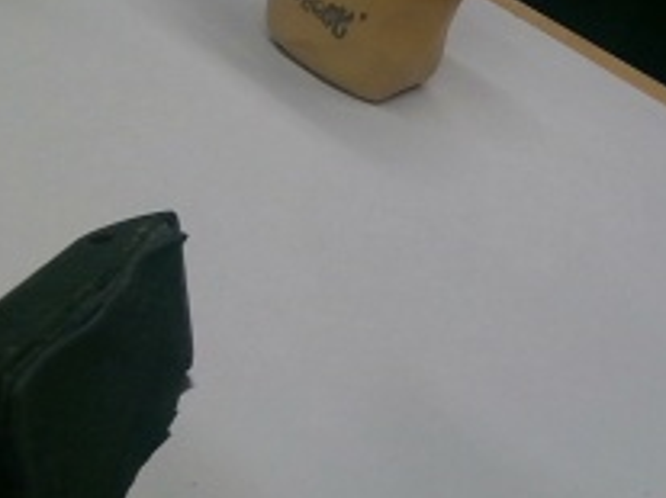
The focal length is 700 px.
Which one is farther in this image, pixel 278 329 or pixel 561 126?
pixel 561 126

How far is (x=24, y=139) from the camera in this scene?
0.241 m

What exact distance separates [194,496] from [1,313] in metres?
0.102

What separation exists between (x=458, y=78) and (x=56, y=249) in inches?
9.07

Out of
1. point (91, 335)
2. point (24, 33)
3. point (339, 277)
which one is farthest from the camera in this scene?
point (24, 33)

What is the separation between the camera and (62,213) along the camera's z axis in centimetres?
21.9

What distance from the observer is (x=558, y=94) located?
1.263 feet

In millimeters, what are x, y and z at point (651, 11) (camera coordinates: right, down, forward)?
(786, -589, 1601)

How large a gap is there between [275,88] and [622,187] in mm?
170

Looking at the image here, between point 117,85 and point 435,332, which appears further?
point 117,85

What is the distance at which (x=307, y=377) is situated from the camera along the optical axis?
0.195 m

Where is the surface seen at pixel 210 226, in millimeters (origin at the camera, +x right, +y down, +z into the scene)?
(-38, -8, 231)

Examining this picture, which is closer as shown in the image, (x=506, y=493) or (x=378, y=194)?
(x=506, y=493)

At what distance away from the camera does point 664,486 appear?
7.60 inches

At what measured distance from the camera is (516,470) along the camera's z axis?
0.613ft

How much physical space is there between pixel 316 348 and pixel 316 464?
3.6 centimetres

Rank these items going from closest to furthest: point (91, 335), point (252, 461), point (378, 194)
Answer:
1. point (91, 335)
2. point (252, 461)
3. point (378, 194)

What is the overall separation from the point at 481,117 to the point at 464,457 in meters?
0.197

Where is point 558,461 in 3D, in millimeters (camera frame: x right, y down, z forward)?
(63, 59, 192)

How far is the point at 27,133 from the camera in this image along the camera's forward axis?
24.3 centimetres

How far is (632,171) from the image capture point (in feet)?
1.104

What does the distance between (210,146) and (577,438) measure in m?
0.161

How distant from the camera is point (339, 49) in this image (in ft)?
0.999
